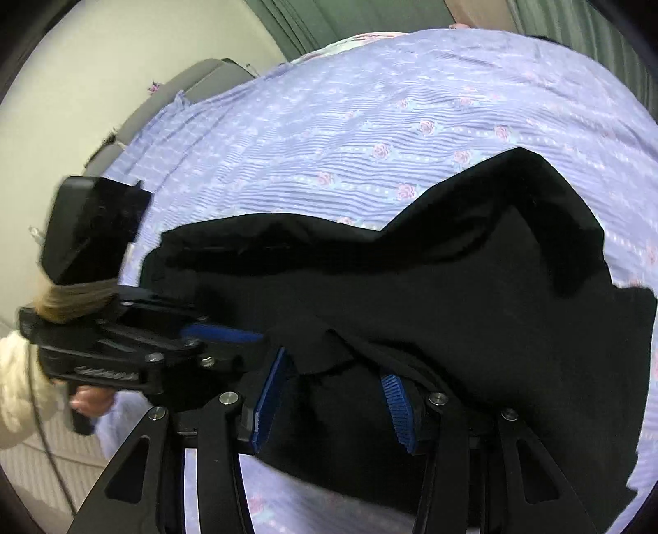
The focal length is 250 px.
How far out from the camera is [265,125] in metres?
0.425

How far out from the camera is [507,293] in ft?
0.388

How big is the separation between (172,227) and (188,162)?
360 mm

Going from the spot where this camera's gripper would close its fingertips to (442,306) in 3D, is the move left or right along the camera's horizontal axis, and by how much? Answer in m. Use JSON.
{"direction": "right", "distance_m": 0.063}

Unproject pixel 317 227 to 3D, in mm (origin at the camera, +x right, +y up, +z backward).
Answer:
(-8, 36, -167)

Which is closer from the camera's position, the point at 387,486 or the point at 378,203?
the point at 387,486

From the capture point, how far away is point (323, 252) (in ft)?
0.564

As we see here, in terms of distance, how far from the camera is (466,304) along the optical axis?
128 millimetres

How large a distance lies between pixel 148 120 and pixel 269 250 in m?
1.522

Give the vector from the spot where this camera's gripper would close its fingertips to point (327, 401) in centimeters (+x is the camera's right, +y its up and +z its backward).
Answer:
(-0.2, -3.6, -1.0)

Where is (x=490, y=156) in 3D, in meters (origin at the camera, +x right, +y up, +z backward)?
(0.142, 0.110, -0.169)

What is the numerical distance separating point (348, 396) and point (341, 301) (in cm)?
6.0

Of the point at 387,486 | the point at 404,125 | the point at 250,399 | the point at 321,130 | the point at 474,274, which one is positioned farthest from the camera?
the point at 321,130

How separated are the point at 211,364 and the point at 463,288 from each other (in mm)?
147

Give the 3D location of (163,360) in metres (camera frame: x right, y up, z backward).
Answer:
(-0.084, -0.040, -0.102)

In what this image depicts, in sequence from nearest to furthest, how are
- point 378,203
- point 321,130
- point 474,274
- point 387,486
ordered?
point 387,486 → point 474,274 → point 378,203 → point 321,130

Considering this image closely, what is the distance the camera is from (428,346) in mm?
123

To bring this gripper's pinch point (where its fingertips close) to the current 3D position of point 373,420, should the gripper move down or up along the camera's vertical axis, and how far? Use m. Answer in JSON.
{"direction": "down", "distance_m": 0.042}

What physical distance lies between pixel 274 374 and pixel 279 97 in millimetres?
686

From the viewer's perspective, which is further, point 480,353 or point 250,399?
point 480,353

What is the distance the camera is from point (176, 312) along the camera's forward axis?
156 millimetres

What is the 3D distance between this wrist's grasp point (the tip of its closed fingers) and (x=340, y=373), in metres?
0.024

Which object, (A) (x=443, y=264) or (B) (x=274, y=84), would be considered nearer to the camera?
(A) (x=443, y=264)

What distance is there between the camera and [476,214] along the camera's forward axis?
0.129m

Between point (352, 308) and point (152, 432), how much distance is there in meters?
0.127

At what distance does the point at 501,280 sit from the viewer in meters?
0.123

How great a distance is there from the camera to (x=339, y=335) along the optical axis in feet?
0.477
